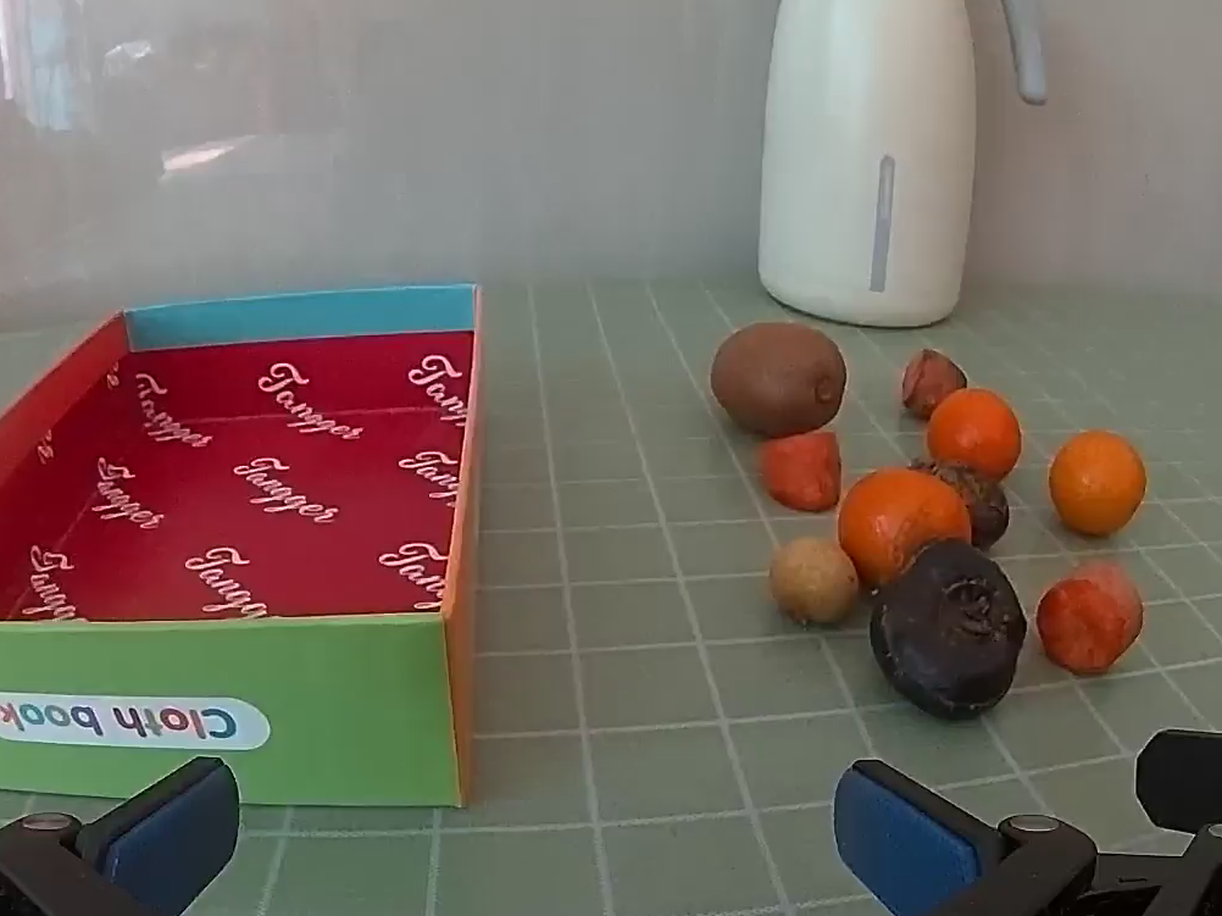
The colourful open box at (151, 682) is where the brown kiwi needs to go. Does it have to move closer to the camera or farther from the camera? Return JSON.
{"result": "closer"}
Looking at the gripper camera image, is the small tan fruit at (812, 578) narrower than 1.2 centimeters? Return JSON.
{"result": false}
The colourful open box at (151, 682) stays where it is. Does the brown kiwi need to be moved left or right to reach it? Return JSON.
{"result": "left"}
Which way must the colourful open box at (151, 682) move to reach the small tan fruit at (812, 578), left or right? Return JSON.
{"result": "right"}
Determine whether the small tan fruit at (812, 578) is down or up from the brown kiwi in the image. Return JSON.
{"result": "down"}
